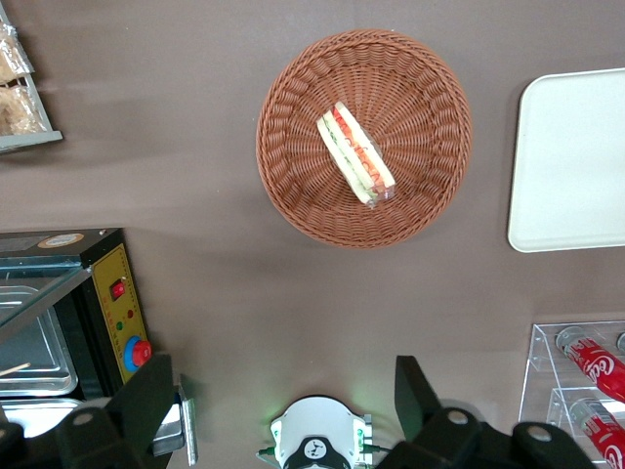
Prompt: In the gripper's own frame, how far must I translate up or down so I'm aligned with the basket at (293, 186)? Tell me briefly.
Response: It's 64 mm up in the gripper's frame.

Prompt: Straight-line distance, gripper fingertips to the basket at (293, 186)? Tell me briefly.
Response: Estimated at 431 mm.

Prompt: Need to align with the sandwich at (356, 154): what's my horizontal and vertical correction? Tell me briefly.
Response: Shift 67 mm right and 105 mm up.

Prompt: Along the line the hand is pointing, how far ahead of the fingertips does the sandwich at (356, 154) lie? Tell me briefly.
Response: It's 342 mm.

